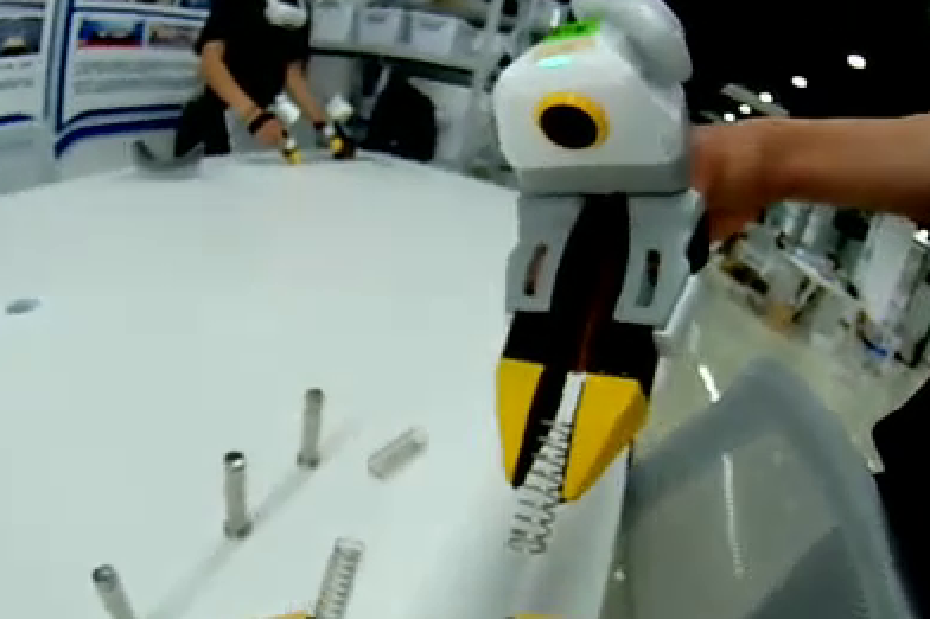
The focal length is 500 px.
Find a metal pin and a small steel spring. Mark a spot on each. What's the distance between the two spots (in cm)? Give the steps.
Metal pin: pixel (110, 586), depth ≈ 16.9 cm
Small steel spring: pixel (551, 473), depth ≈ 17.7 cm
Difference in the image plane ≈ 18.1 cm
Depth difference = 17.7 - 16.9 = 0.8 cm
Total distance = √(difference in the image plane² + depth difference²) = √(18.1² + 0.8²) = 18.1 cm
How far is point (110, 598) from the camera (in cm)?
17.1
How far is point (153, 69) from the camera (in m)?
1.923
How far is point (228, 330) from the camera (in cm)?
47.1
